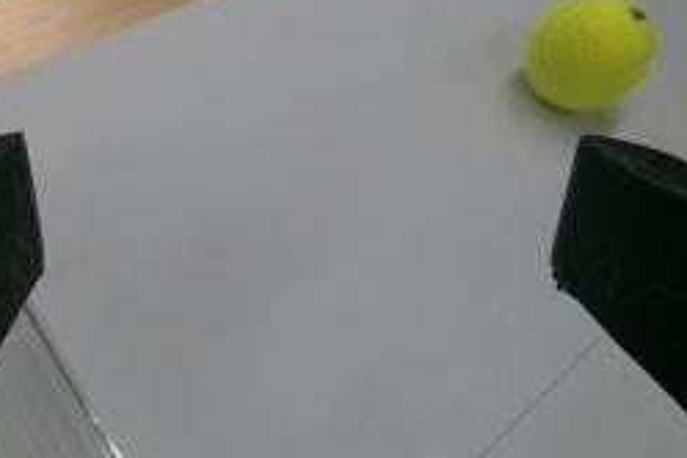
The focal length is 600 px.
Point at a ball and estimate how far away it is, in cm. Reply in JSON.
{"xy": [589, 51], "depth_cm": 31.8}
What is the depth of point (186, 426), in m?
0.233
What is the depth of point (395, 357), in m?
0.260
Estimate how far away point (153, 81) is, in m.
0.343
